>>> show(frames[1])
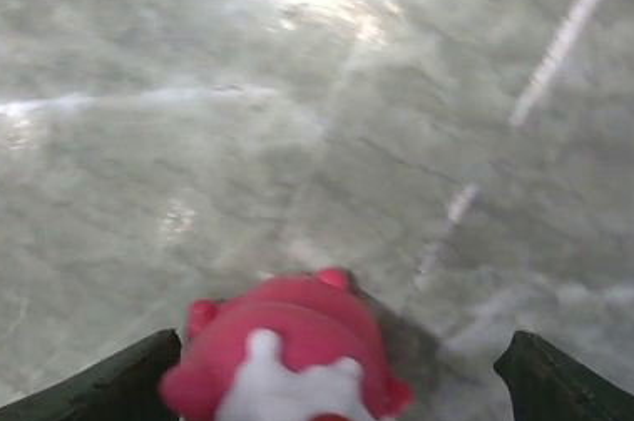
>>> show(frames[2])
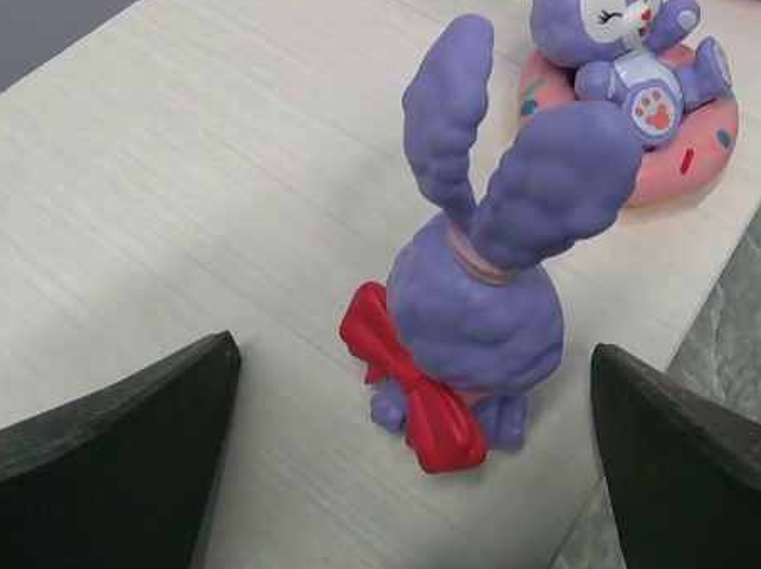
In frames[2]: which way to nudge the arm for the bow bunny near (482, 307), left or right Right.
